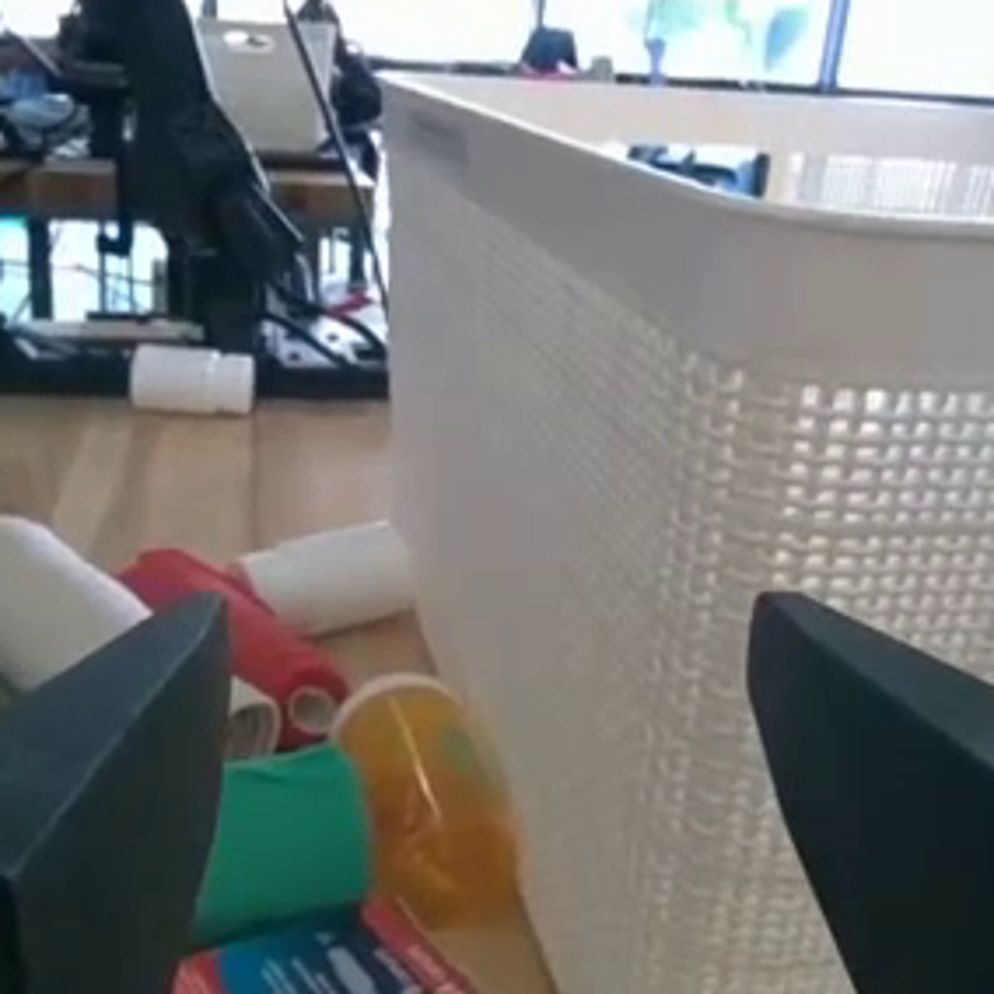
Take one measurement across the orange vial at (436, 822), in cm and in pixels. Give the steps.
Actual size ≈ 7.3 cm
Opposite edges: (392, 678), (466, 919)
Apparent size = √((466 - 392)² + (919 - 678)²) = 252 px
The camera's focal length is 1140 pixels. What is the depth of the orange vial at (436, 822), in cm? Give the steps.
Distance = focal length × actual size / apparent size = 1140 × 7.3 / 252 = 33.0 cm
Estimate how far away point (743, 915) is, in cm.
20.4
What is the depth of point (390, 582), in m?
0.456
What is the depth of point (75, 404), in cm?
69.2
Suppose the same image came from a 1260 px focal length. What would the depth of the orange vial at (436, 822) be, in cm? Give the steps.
Distance = focal length × actual size / apparent size = 1260 × 7.3 / 252 = 36.5 cm
